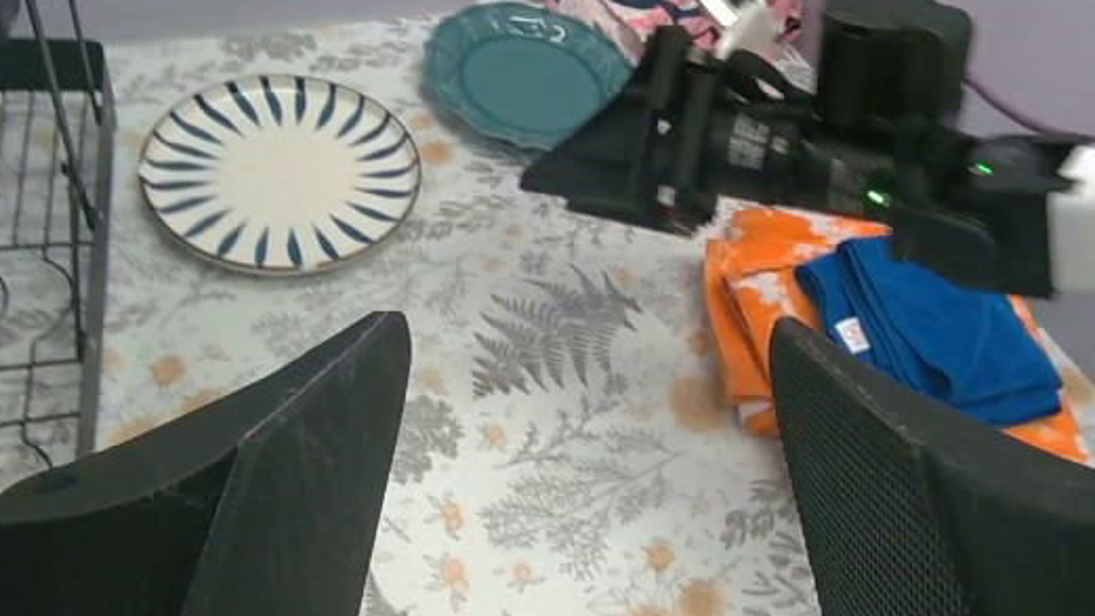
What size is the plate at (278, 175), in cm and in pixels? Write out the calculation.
Physical size: about 20.2 cm
Edges: (139, 174), (419, 174)
Size in pixels = 419 - 139 = 280 px
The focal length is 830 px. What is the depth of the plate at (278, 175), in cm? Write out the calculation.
Distance = focal length * physical size / size in pixels = 830 * 20.2 / 280 = 59.9 cm
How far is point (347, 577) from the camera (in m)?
0.116
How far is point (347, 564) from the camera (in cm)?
11.6
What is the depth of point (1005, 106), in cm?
77.4
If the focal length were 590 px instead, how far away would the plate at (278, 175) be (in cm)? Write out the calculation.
Distance = focal length * physical size / size in pixels = 590 * 20.2 / 280 = 42.6 cm
